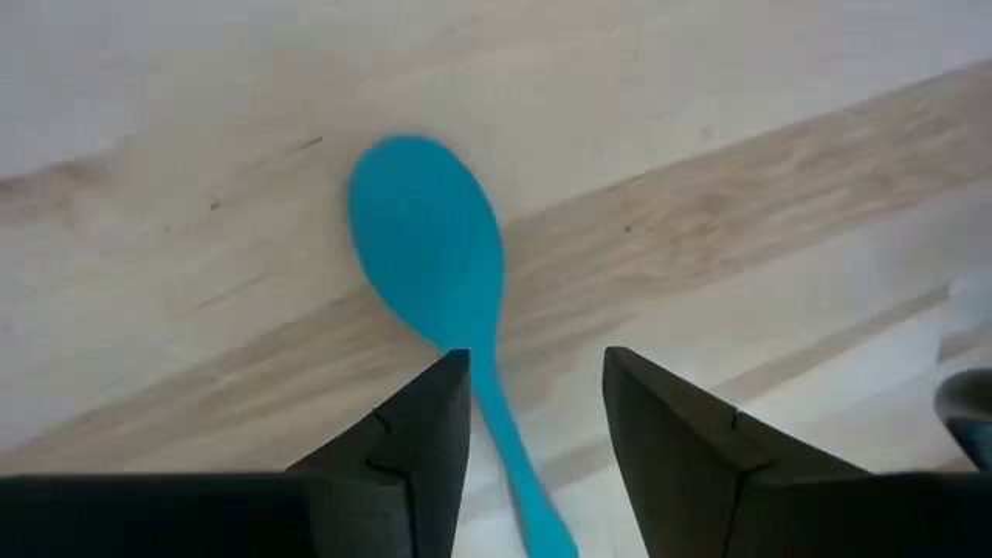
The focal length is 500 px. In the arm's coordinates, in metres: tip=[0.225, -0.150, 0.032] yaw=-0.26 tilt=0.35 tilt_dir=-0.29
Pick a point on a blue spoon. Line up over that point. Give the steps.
Blue spoon: at (425, 230)
Where the gripper would land: (472, 287)
Gap right in the image ≈ -0.015 m
Gap up in the image ≈ 0.021 m
Image right, in the arm's axes = (cos(yaw), sin(yaw)) = (cos(-0.26), sin(-0.26)) = (0.966, -0.257)
Image up, in the arm's axes = (-sin(yaw), cos(yaw)) = (0.257, 0.966)
Move = gap right × image right + gap up × image up = -0.015 × (0.966, -0.257) + 0.021 × (0.257, 0.966) = (-0.009, 0.024) m
New position = tip + move = (0.225, -0.150) + (-0.009, 0.024) = (0.216, -0.126) m
Distance to move = √((-0.009)² + 0.024²) = 0.026 m
Lined up to begin with (within 0.02 m)? 0.026 ≥ 0.02, so no
